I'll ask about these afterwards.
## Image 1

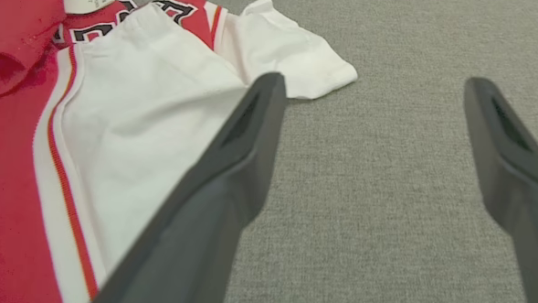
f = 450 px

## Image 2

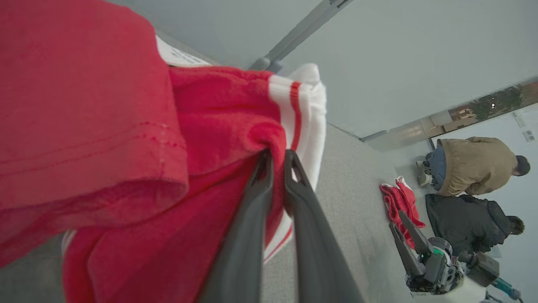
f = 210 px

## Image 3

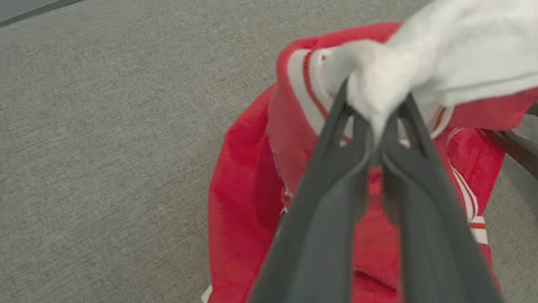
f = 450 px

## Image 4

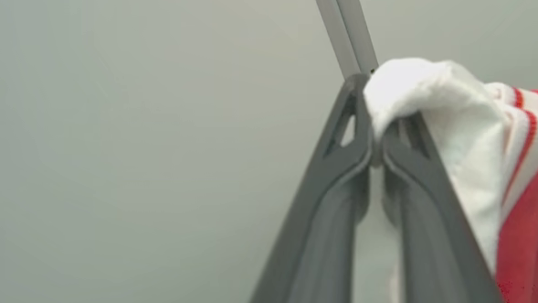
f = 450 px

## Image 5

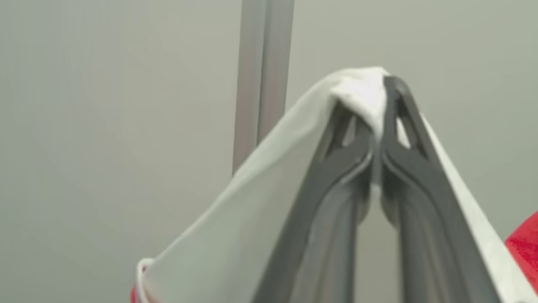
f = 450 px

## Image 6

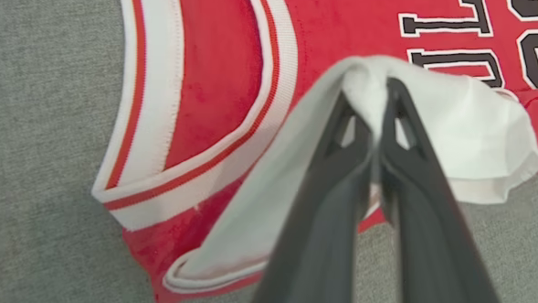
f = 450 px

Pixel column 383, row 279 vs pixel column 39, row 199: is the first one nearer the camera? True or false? False.
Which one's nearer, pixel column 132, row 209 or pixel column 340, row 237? pixel column 340, row 237
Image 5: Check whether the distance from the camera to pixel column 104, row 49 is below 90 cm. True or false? True.
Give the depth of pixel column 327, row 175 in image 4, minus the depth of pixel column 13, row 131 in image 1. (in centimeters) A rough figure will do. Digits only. -17
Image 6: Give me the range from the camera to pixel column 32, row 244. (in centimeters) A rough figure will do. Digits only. 18
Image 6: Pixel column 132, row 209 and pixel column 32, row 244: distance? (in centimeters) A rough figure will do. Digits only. 4
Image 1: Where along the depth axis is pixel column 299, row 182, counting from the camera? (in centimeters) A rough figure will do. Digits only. 25
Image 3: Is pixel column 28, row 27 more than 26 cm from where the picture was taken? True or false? True.
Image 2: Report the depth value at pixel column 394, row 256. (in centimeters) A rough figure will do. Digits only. 43
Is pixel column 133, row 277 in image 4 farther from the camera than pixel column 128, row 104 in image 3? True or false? True.
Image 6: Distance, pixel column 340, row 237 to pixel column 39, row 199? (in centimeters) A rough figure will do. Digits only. 15
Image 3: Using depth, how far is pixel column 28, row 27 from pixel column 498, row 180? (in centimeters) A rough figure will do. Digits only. 35
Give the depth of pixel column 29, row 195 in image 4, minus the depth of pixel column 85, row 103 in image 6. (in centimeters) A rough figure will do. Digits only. 41
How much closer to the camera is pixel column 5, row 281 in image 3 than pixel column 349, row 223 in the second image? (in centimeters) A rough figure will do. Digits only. 9
